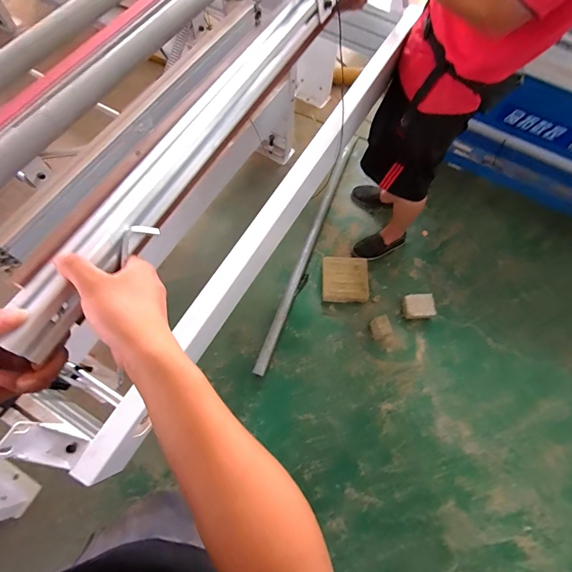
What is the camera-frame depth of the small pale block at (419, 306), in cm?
151.9
